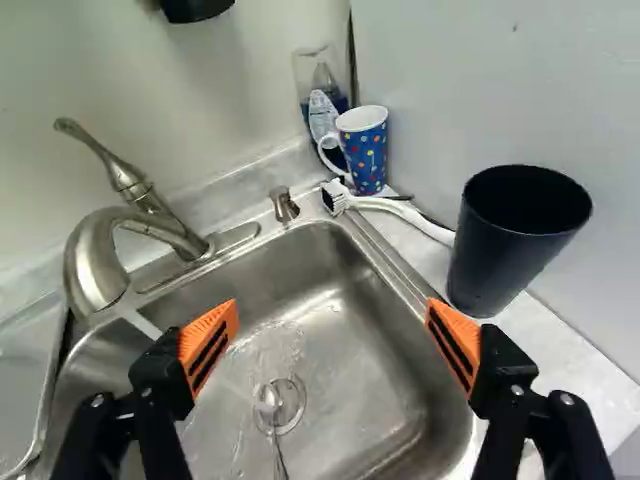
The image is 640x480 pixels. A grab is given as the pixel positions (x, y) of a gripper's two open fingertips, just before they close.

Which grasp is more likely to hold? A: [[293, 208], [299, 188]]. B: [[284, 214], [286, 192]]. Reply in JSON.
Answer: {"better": "B", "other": "slips"}

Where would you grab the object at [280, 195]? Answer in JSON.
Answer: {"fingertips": [[270, 209], [297, 197]]}

